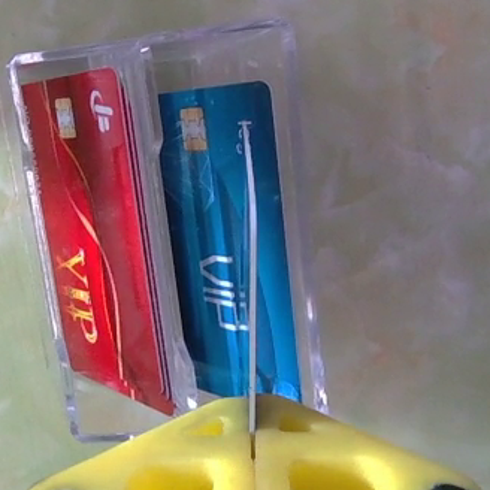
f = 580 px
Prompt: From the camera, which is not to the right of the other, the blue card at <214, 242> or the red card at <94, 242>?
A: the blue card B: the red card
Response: B

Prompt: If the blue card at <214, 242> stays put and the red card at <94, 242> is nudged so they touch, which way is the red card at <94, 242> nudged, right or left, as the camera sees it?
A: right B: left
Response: A

